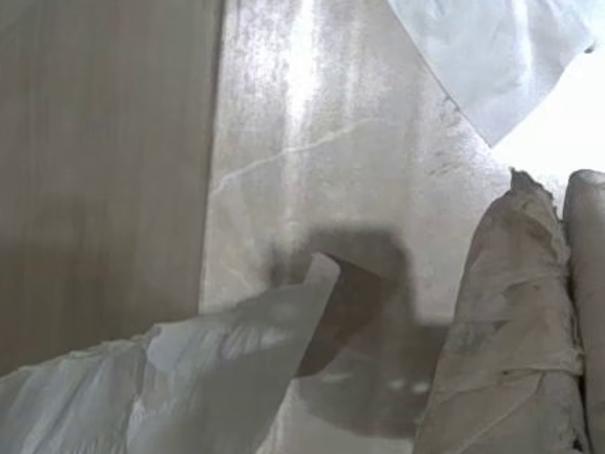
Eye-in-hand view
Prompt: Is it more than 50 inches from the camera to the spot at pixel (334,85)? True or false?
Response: False

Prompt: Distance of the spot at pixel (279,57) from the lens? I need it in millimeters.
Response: 590 millimeters

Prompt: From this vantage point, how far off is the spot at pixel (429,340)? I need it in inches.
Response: 22.7 inches

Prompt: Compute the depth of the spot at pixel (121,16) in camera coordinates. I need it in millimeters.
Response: 447 millimeters

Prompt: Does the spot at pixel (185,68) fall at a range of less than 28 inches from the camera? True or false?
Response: True

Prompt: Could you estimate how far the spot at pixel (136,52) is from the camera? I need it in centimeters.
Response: 46.6 centimeters

